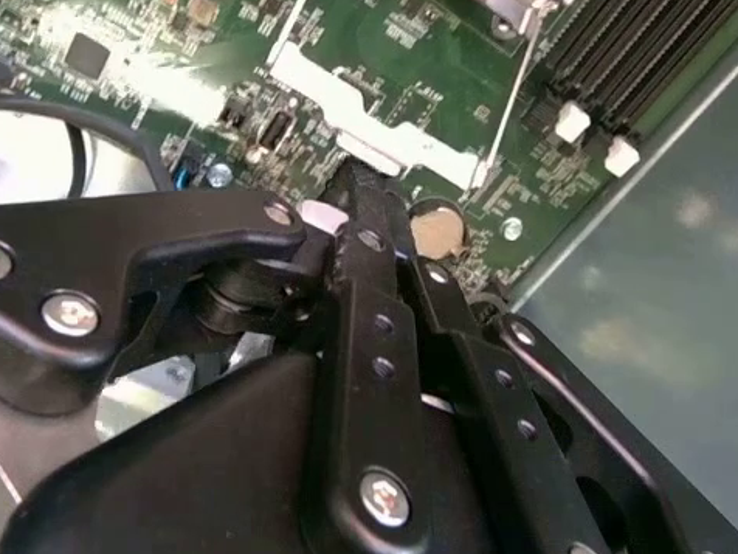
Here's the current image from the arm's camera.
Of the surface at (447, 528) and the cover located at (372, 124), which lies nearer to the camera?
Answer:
surface at (447, 528)
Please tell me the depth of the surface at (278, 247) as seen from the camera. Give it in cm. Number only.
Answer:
11.3
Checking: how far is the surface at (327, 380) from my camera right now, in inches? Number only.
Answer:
3.2
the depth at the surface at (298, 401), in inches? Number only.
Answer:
3.1
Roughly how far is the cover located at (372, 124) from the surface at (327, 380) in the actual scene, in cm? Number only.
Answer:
13.0
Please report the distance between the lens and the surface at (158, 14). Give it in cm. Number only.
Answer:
16.8
